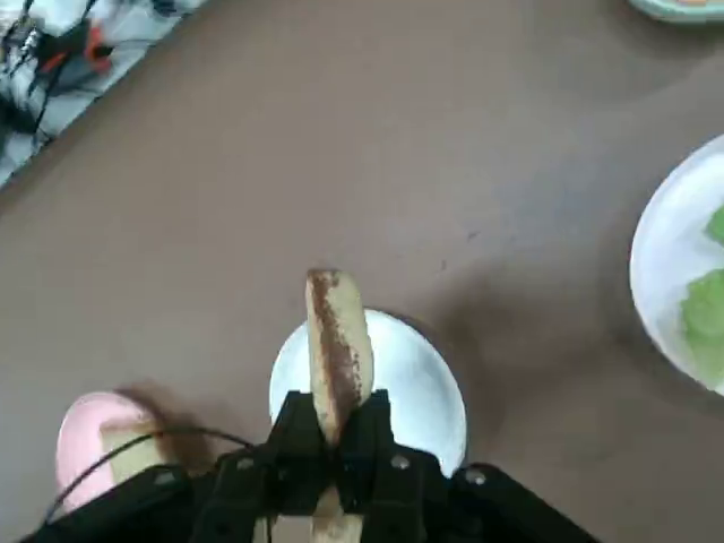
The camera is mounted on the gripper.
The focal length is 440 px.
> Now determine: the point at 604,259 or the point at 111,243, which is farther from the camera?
the point at 111,243
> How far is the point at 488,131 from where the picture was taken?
13.3 inches
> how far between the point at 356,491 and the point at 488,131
11.8 inches
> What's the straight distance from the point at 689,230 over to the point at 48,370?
28.2 inches
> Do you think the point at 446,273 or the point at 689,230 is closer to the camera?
the point at 689,230
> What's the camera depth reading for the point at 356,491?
4.4 inches
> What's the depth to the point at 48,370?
22.6 inches
